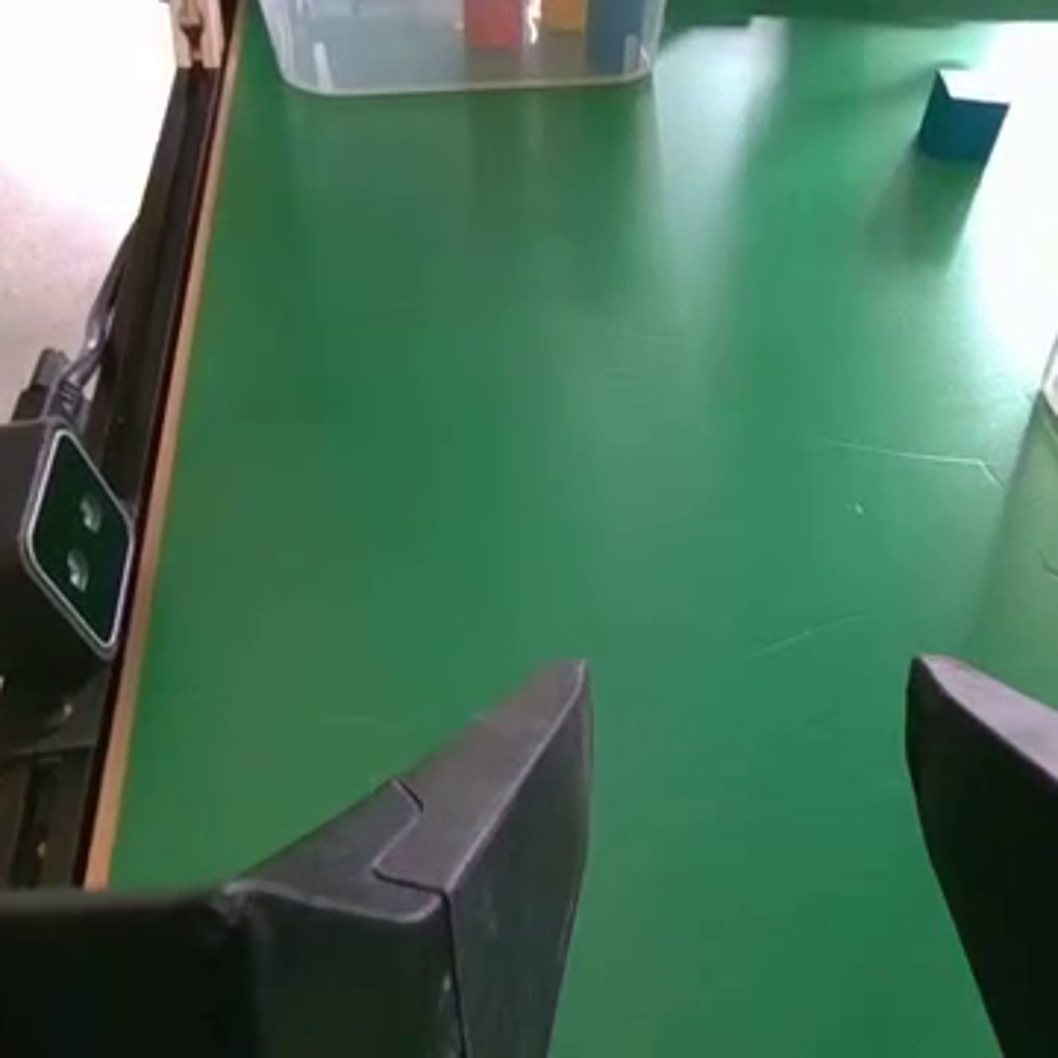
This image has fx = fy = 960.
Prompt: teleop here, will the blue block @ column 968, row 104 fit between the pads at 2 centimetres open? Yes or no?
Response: No.

